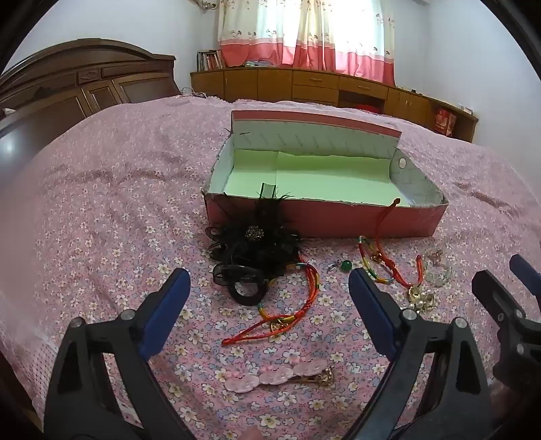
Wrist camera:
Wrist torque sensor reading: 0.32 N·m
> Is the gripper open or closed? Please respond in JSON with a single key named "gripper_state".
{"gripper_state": "open"}
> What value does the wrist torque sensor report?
The wrist torque sensor reports 0.32 N·m.
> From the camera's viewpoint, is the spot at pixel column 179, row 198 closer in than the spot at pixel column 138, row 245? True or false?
False
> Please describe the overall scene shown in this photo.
The photo shows a bedroom in which an open box with a pale green interior rests on a bed. In front of the box lie a black hair accessory, colourful braided cords and other small trinkets. Wooden cabinets and a curtained window are visible in the background, and black gripper parts appear at the edges of the view.
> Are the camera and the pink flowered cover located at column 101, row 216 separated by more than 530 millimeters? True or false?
False
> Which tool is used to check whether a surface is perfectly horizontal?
A spirit level
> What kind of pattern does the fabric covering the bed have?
A small floral pattern
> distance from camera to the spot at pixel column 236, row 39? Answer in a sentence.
The distance between the camera and the spot at pixel column 236, row 39 comes out to 1768 millimeters.
